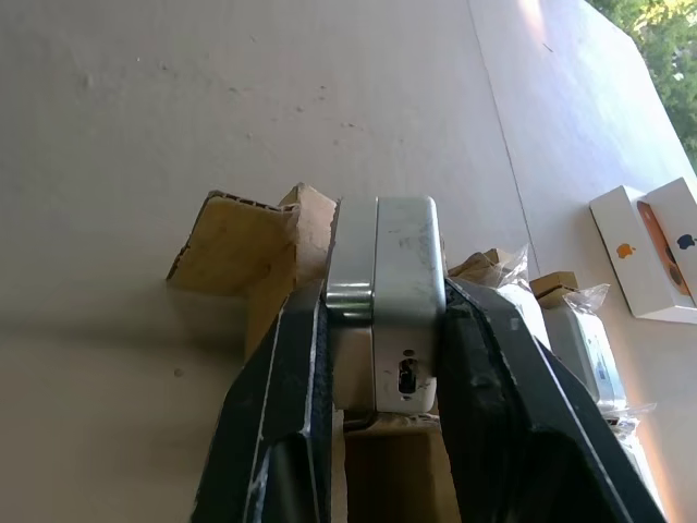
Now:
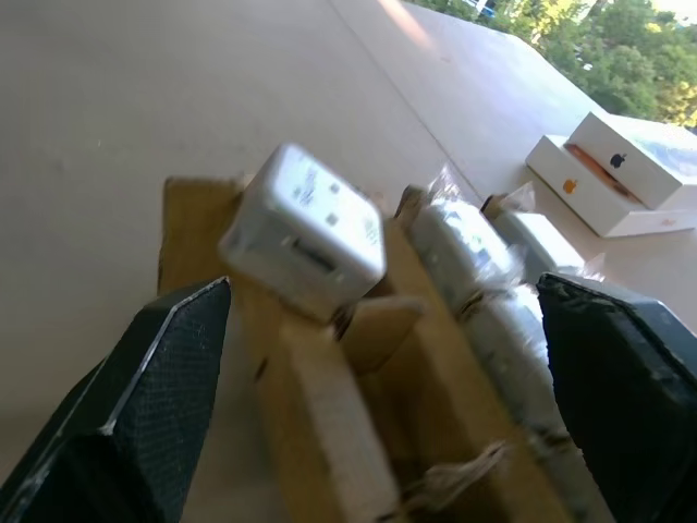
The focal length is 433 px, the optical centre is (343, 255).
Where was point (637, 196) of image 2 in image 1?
[688, 286]
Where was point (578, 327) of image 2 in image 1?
on the gripper
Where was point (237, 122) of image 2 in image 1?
[301, 75]
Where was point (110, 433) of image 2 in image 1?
on the gripper
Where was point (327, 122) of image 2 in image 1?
[400, 100]
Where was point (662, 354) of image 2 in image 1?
on the gripper
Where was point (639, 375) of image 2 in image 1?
on the gripper
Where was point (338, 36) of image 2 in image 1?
out of view
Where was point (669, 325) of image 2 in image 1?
on the gripper
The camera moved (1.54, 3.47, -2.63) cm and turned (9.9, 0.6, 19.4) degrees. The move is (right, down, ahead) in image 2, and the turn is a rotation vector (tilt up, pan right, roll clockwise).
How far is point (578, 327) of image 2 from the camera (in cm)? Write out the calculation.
In image 1: it moves with the camera, so can't triangulate
Depth ≈ 7.9 cm
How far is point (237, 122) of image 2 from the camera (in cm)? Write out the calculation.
In image 1: (301, 75)
Lens distortion: small
Without the rotation = (301, 75) rotated by (-9.9, -0.6, -19.4) degrees = (256, 179)
Parallax in y = 179 - 122 = 57 px
Pixels from centre = 179 - 255 = -76 px
Depth = (focal length * move down - pixels from centre * move ahead) / parallax = (433 * 3.47 - (-76) * (-2.63)) / 57 = (1502.51 - 199.88) / 57 = 1302.63 / 57 = 22.9 cm
